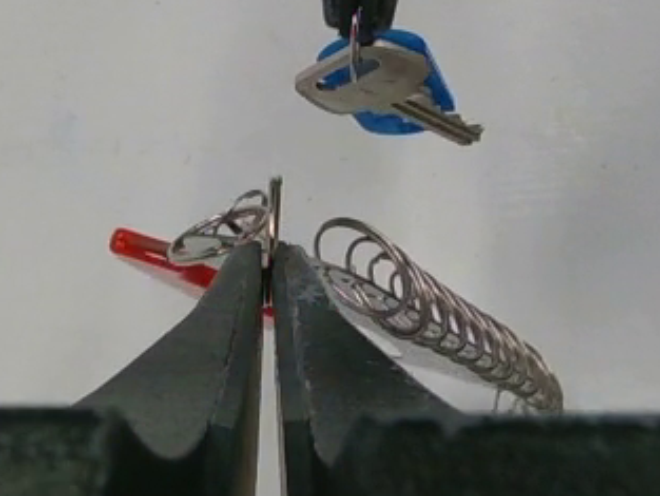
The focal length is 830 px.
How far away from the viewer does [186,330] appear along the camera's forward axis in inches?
4.09

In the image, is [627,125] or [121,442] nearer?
[121,442]

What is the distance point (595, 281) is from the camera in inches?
12.77

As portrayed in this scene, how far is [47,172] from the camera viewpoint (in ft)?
1.385

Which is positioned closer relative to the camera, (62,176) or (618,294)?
(618,294)

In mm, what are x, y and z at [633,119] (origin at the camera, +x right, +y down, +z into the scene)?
(122, -52, 338)

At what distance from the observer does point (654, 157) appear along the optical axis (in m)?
0.331

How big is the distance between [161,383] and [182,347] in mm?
11

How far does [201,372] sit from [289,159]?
295mm

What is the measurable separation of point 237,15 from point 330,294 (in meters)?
0.323

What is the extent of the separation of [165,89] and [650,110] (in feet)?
0.748

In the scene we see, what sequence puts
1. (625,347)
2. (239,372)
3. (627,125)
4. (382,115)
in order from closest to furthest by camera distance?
(239,372) → (382,115) → (625,347) → (627,125)

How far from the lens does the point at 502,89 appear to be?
358mm

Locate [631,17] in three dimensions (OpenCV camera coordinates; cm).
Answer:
(12.7, -9.7, 35.0)

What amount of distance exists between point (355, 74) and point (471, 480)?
13.0cm

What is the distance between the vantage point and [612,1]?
35.4 cm

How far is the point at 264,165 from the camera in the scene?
38.3 cm

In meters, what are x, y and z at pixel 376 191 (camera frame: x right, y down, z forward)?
(0.020, -0.025, 0.363)

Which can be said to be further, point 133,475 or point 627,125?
point 627,125

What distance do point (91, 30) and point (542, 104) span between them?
247mm

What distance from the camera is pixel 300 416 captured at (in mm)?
79

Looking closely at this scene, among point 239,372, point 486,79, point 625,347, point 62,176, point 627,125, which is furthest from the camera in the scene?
point 62,176

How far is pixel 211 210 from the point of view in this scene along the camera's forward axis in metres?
0.385
